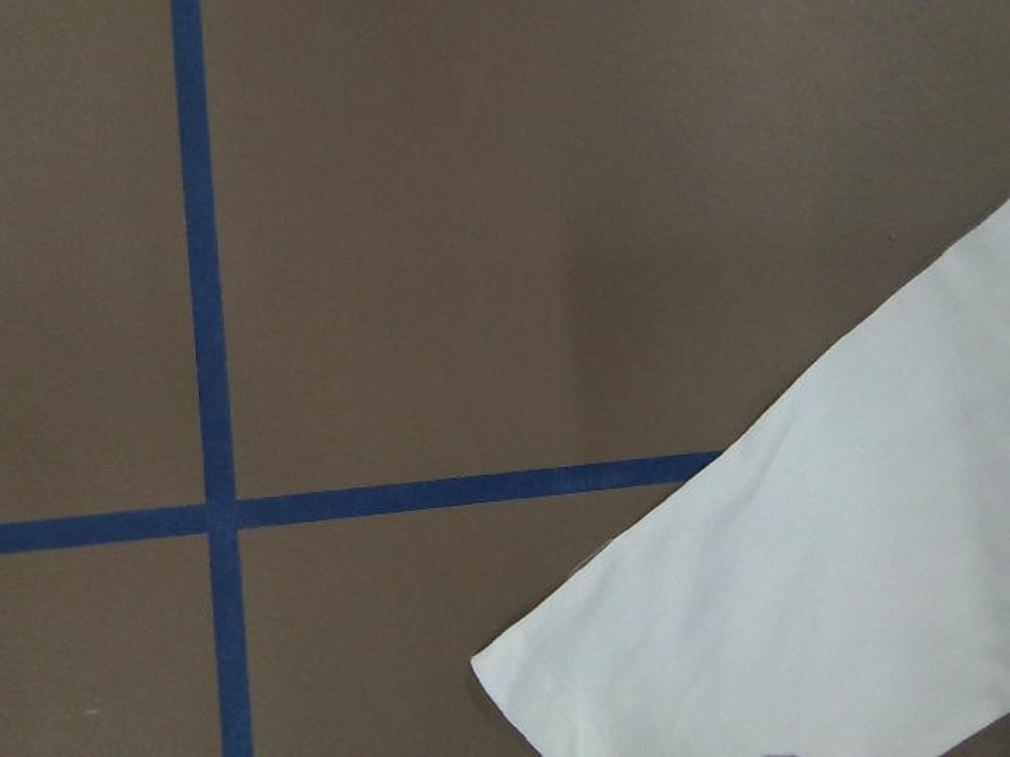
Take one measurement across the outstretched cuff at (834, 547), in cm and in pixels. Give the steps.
Real size ≈ 14.7 cm
Endpoints: (740, 438), (988, 724)
Size in the image = sqrt((988 - 740)^2 + (724 - 438)^2) = 379 px
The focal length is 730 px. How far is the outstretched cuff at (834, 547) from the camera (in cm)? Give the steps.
Depth = focal length * real size / size in the image = 730 * 14.7 / 379 = 28.3 cm
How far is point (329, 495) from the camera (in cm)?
25.2
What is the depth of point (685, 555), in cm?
26.6
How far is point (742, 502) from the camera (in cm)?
27.0
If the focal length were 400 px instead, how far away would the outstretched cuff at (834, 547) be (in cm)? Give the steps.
Depth = focal length * real size / size in the image = 400 * 14.7 / 379 = 15.5 cm
